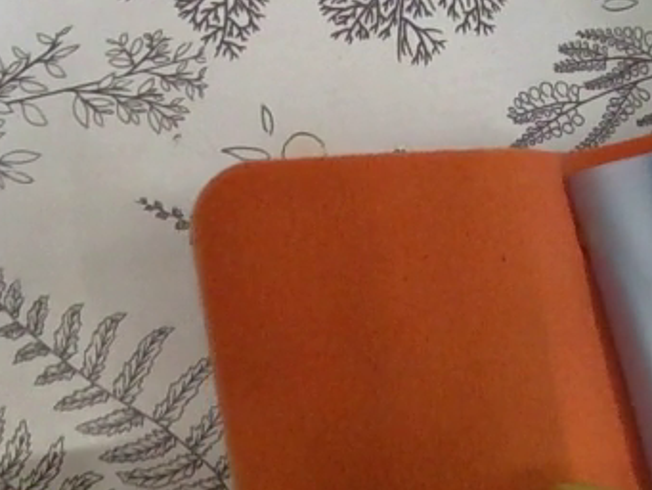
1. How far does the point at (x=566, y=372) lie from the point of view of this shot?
11.0 cm
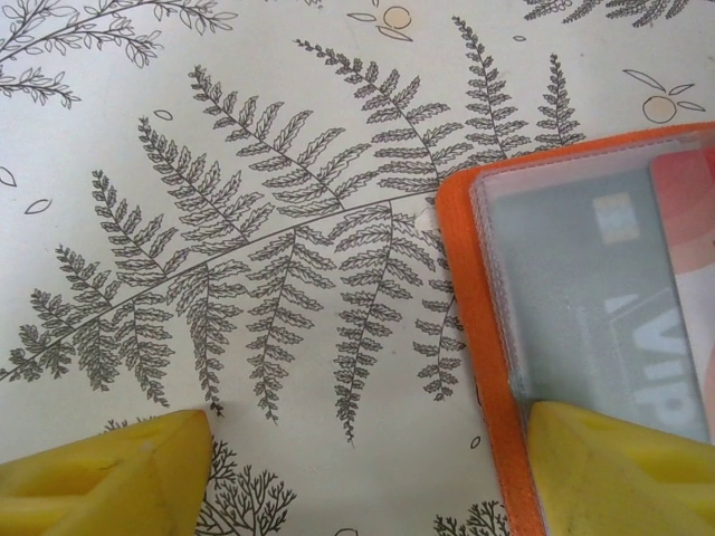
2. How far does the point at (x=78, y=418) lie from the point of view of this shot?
10.0 cm
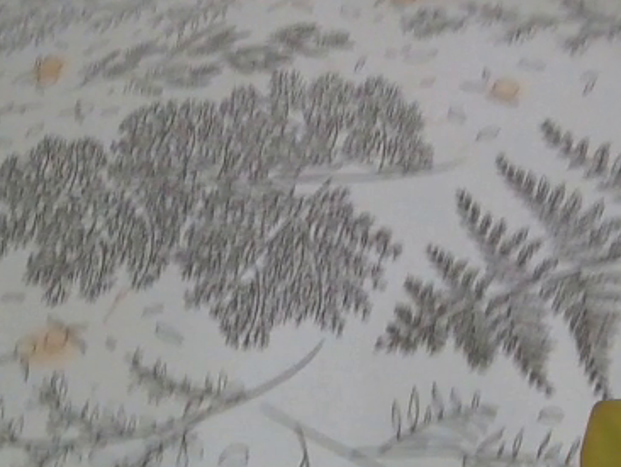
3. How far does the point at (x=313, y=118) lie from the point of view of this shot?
22.3 cm
